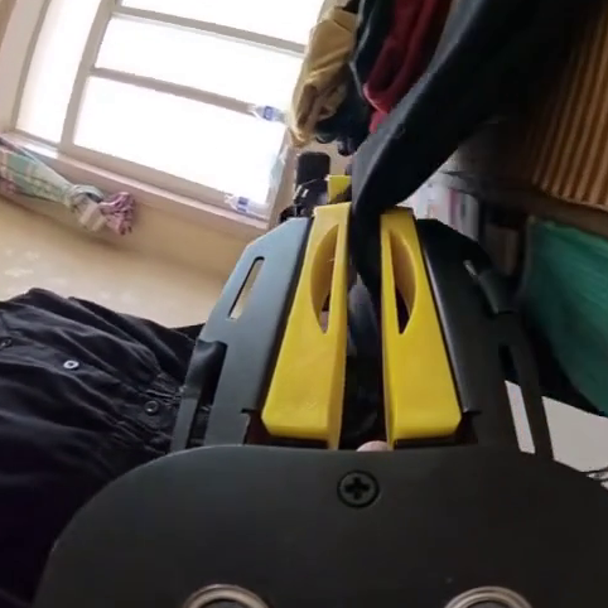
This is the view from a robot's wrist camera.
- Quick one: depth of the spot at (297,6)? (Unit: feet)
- 4.8 feet
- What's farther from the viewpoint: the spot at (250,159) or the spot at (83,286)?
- The spot at (250,159)
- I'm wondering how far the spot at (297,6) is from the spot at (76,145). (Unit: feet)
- 5.4 feet
